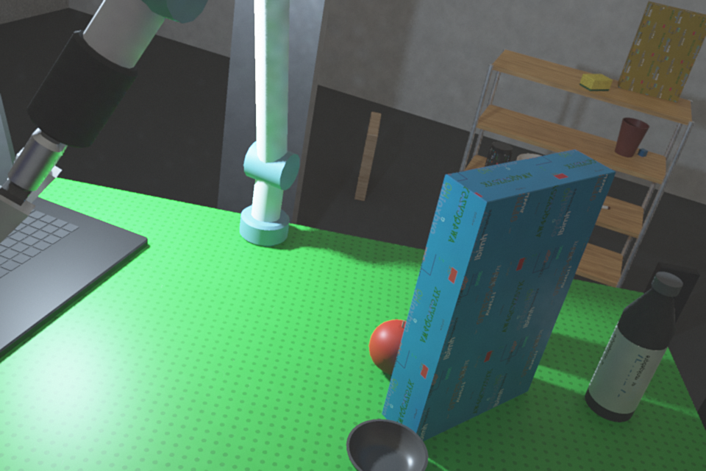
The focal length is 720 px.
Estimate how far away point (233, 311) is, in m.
0.937
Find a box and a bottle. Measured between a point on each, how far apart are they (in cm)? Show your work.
Box: pixel (492, 285), depth ≈ 71.4 cm
Bottle: pixel (635, 351), depth ≈ 83.1 cm
Difference across the image ≈ 20.5 cm
Depth difference = 83.1 - 71.4 = 11.7 cm
Distance = √(difference across the image² + depth difference²) = √(20.5² + 11.7²) = 23.6 cm
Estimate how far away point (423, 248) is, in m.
2.990
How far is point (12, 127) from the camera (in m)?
3.271
